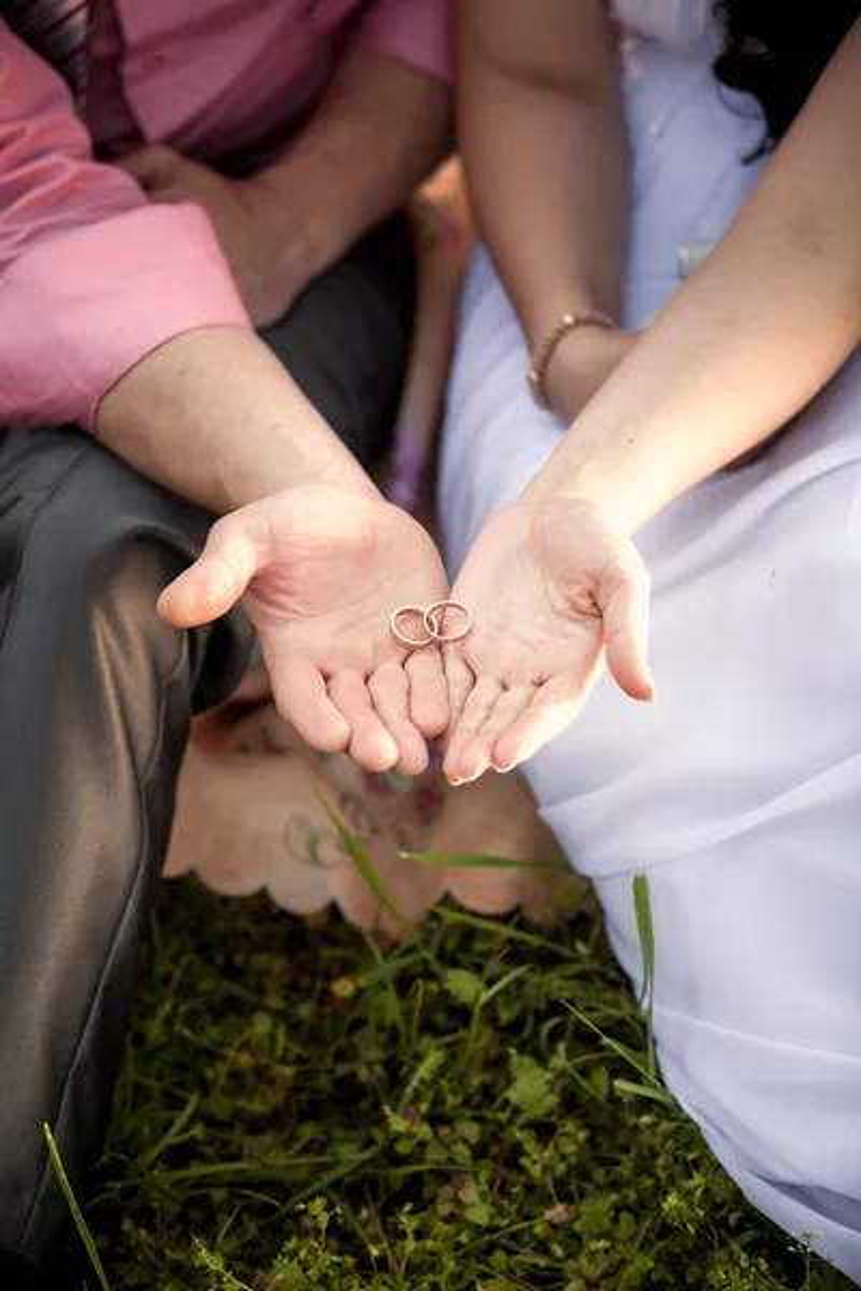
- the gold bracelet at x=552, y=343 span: 0.06 m.
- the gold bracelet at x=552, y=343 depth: 1.30 m.
